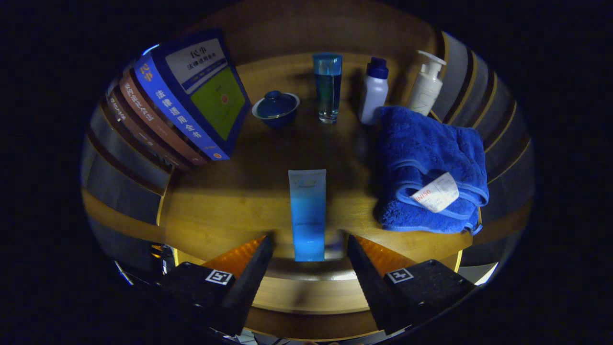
Q: Tell me the width of the blue tube in the real world.
A: 0.035 metres.
Q: Where along the depth axis is the blue tube, counting from the camera?
A: 0.181 metres.
